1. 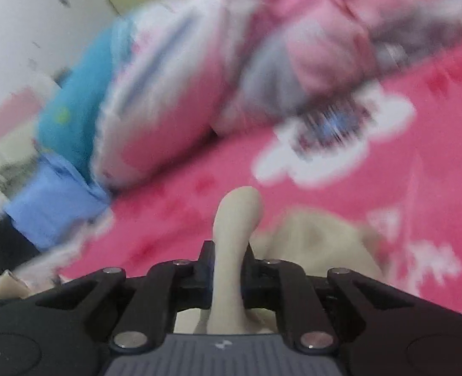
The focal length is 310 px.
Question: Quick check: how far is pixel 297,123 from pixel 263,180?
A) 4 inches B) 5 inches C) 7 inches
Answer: B)

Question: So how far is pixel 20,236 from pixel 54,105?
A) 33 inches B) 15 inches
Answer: B)

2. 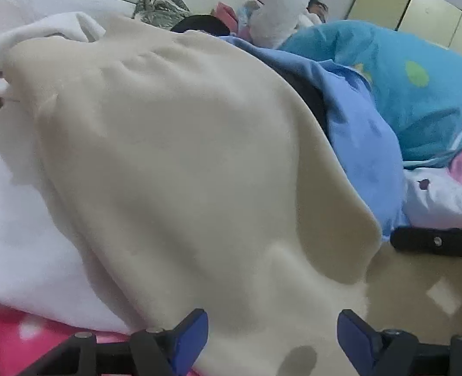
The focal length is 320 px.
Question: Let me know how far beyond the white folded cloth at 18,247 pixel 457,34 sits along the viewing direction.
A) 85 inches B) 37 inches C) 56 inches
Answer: C)

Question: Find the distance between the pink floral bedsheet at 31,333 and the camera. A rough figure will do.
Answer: 5 inches

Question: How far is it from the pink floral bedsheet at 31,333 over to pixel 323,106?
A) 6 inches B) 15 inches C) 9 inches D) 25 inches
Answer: C)

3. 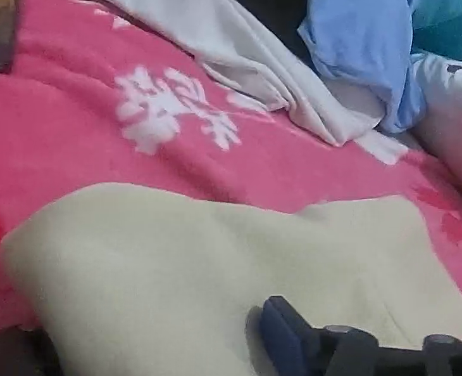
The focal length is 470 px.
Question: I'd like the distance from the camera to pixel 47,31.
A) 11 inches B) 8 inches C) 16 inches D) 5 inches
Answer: A)

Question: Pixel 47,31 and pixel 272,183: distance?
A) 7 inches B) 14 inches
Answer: A)

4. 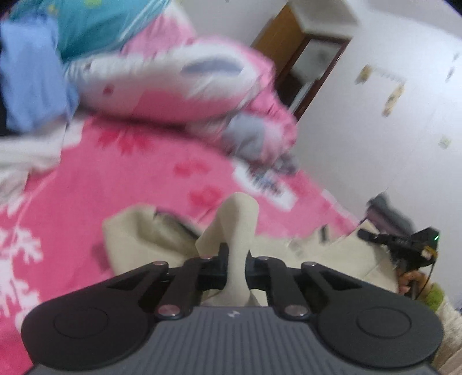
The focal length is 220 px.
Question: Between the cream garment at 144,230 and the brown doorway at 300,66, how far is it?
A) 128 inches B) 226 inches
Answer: A)

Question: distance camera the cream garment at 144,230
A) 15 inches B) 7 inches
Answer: B)

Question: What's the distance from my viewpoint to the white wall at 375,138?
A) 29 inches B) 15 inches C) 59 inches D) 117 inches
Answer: C)

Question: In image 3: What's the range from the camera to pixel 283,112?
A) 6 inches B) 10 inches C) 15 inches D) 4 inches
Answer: C)

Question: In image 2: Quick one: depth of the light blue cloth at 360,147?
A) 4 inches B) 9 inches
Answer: B)

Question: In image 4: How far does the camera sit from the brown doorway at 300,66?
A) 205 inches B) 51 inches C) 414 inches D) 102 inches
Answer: D)

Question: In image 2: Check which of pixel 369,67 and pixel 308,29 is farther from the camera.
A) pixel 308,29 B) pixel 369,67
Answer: A)

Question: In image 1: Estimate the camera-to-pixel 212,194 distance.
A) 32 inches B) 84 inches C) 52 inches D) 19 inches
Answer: D)

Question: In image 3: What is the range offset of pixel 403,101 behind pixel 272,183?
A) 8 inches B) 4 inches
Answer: A)

